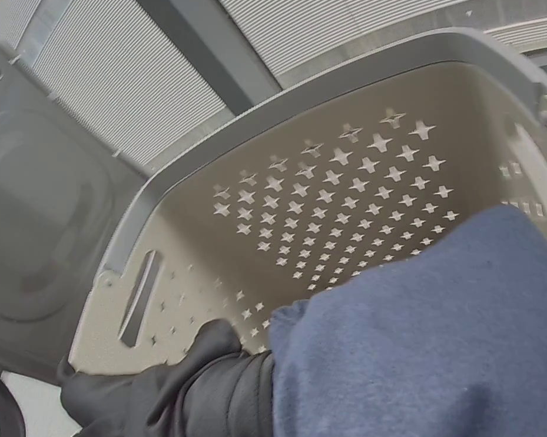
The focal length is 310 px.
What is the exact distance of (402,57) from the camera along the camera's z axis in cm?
21.8

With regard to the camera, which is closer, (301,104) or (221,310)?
(301,104)

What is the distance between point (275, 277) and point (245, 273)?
0.043 m

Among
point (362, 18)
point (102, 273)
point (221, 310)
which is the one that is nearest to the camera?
point (102, 273)

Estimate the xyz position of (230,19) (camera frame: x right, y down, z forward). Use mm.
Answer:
(-129, -490, 728)

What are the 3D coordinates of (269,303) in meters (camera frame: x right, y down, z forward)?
(-0.009, 0.123, 0.445)

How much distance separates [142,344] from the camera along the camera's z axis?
0.301m

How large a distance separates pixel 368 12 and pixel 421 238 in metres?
0.606

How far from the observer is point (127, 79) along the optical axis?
34.86 inches

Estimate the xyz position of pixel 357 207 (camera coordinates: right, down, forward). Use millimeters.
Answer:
(90, -14, 328)

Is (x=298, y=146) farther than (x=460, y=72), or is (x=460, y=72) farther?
(x=298, y=146)

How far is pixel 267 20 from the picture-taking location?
2.357 feet

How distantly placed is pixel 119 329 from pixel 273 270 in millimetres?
209

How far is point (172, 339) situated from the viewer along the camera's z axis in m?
0.326

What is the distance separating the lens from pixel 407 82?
22.9cm

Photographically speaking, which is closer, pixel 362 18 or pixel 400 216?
pixel 400 216

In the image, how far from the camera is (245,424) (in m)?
0.116

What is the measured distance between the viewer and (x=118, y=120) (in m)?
1.014

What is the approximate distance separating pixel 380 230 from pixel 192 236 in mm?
229

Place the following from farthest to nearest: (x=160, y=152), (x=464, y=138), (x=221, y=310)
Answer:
(x=160, y=152), (x=221, y=310), (x=464, y=138)

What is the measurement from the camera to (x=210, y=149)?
33.6 centimetres

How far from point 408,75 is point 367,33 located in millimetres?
580

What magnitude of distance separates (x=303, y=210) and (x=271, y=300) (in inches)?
6.41
